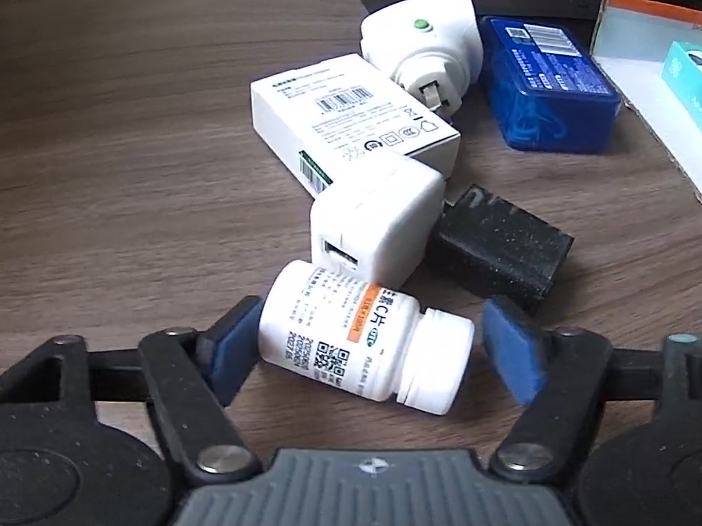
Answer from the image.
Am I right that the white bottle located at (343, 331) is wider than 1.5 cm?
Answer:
yes
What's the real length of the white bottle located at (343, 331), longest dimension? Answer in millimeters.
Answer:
57 mm
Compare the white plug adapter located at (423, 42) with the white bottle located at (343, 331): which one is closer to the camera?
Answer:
the white bottle
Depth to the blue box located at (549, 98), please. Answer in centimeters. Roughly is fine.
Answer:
23 cm
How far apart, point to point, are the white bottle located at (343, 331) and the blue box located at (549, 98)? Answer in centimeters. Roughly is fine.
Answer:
15 cm
